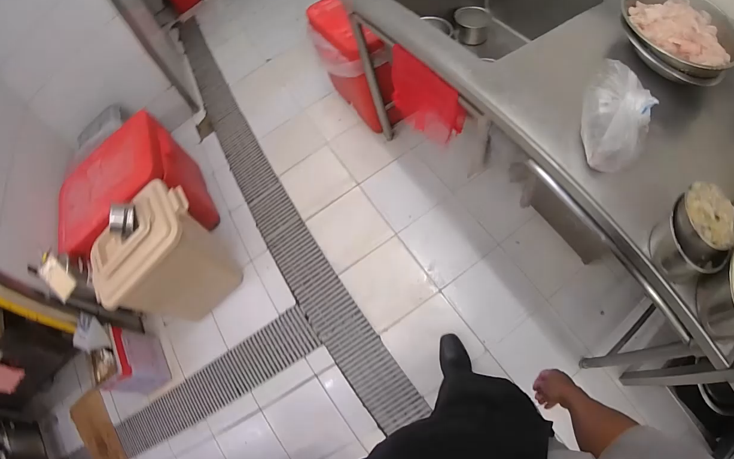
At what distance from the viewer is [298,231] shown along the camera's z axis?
5.236ft

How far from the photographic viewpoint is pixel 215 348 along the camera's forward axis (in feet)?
4.773

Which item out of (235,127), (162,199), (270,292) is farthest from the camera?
(235,127)

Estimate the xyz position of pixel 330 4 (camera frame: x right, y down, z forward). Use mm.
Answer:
(-173, -932, 1330)

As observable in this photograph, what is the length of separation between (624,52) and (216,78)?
2.215 metres

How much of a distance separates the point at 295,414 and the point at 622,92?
4.755 ft

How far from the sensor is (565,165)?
0.586 meters

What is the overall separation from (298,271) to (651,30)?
146.8 cm

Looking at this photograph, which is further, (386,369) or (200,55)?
(200,55)

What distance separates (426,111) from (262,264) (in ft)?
3.213

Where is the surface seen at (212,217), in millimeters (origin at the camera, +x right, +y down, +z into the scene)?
(-690, -43, 1536)

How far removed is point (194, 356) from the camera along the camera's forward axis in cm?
145.3

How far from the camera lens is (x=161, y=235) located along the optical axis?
1.062 m

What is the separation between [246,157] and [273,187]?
0.895ft

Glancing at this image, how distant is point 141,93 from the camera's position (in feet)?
5.137

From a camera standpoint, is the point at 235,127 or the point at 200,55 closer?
the point at 235,127

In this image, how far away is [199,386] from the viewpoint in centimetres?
139.4

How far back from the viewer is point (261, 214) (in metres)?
1.645

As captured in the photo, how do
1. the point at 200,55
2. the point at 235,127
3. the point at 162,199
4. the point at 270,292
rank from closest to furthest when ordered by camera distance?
the point at 162,199 → the point at 270,292 → the point at 235,127 → the point at 200,55

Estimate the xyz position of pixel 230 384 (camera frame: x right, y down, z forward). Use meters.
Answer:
(-0.580, 0.651, 1.375)

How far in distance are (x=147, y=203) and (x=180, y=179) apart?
0.337m

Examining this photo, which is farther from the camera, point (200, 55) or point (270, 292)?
point (200, 55)

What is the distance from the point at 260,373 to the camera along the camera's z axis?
138.9 cm
